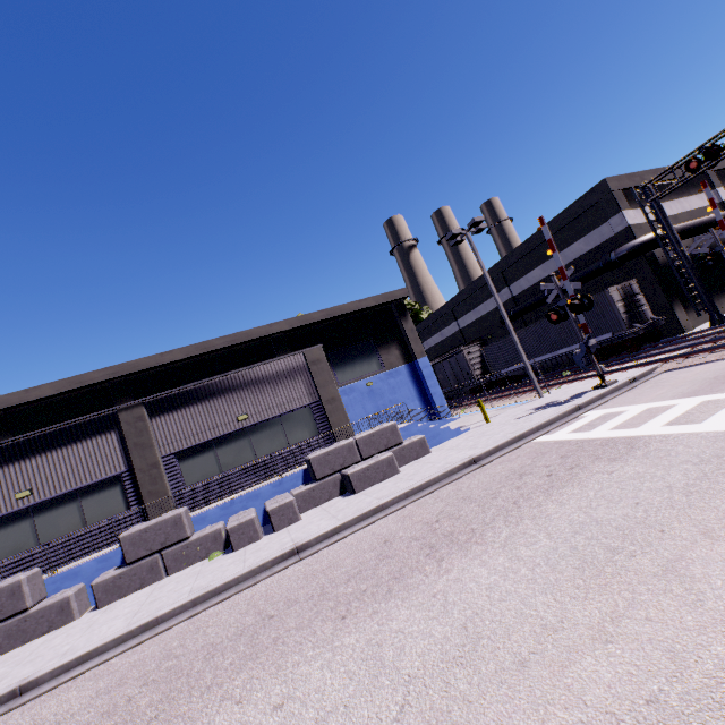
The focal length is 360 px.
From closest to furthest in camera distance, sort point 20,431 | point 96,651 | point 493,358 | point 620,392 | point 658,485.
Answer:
point 658,485, point 96,651, point 620,392, point 20,431, point 493,358

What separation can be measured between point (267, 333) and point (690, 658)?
24.1 metres

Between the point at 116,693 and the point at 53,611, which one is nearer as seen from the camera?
the point at 116,693

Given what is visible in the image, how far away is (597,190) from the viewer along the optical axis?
78.3ft

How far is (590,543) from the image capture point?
5.18 meters

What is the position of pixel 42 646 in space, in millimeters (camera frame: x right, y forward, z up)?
(-8463, 9586, -7504)

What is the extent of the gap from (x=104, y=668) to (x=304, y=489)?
23.3 ft

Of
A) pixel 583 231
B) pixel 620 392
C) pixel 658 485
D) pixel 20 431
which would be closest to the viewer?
pixel 658 485

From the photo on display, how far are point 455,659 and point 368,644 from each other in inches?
54.1

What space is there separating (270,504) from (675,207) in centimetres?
3208

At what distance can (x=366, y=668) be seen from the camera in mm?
4422

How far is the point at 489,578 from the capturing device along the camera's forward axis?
5.29m

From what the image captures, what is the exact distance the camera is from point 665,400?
10695mm

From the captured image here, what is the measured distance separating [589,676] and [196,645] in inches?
266

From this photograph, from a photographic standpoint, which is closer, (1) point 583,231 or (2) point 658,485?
(2) point 658,485

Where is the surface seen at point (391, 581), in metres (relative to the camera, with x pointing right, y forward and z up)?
(0.50, 6.32, -3.82)

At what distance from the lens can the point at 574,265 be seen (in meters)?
27.1

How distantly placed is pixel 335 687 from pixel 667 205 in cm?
3317

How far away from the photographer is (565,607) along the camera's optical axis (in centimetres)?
414

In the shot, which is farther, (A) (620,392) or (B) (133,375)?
(B) (133,375)

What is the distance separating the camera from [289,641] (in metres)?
5.69

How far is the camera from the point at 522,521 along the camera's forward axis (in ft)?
21.8

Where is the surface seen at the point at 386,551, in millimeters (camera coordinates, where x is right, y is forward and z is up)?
(518, 7707, -4010)
